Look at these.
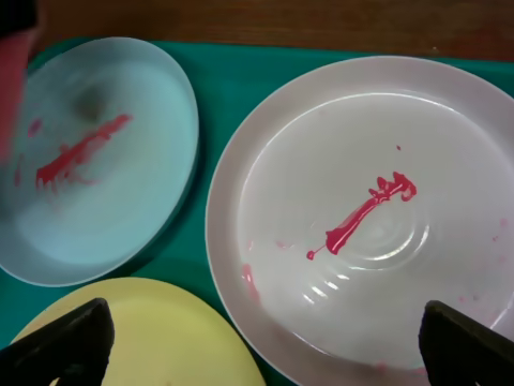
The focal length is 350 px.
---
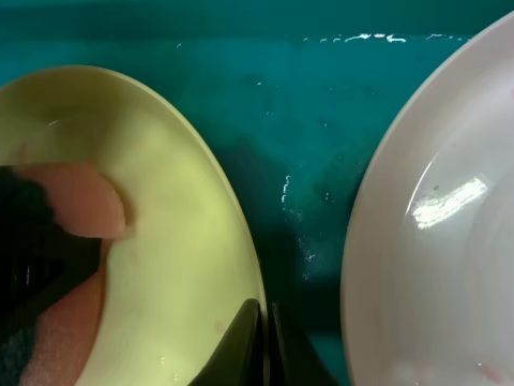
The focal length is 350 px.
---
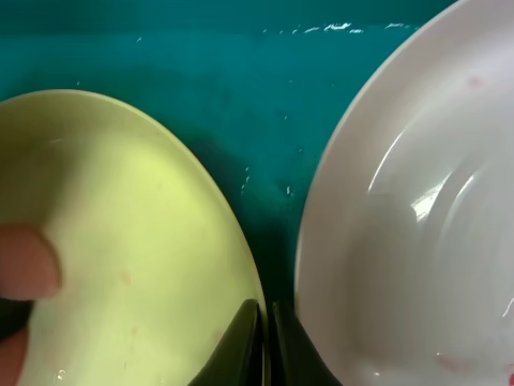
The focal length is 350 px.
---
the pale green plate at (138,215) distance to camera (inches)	4.9
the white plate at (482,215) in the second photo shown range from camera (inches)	4.2
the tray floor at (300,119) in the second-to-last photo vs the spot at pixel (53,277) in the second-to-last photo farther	tray floor at (300,119) in the second-to-last photo
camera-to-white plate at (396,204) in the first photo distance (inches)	7.6
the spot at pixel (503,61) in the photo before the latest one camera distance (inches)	4.1
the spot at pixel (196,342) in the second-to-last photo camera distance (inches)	4.4
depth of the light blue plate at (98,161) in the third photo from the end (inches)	10.4
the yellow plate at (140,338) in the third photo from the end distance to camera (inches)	8.4
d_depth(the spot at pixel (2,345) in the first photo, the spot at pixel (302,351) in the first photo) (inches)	2.5
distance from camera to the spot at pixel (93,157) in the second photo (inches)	5.2
